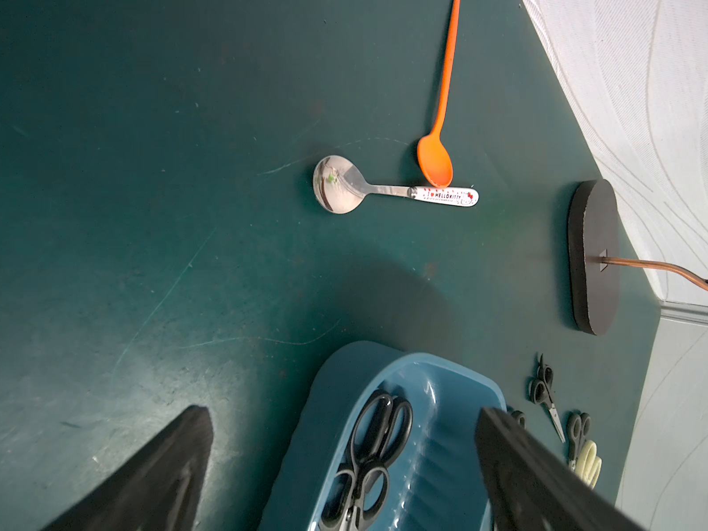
Prompt: Does the gap between the lens and the surface at (x=58, y=302) exceed 7 centimeters? Return a boolean.
Response: True

Prompt: Work out how far the surface at (x=690, y=105) is from the camera's viewpoint.
Response: 35.7 centimeters

Prompt: Calculate the distance from the surface at (x=298, y=211) to the surface at (x=58, y=302).
Response: 13.0 centimeters

Prompt: What's the range from the camera to the surface at (x=298, y=211)?
Response: 19.8 centimeters

Prompt: How far back from the lens is the surface at (x=316, y=365)?
Response: 21.6 centimeters

Prompt: What is the direct line distance between the surface at (x=271, y=297) and the surface at (x=690, y=105)?
Response: 51.8 centimeters

Prompt: Need depth of the surface at (x=173, y=385) from the camera.
Response: 16.6 centimeters

Prompt: distance from camera to the surface at (x=307, y=130)?
Response: 19.6 centimeters

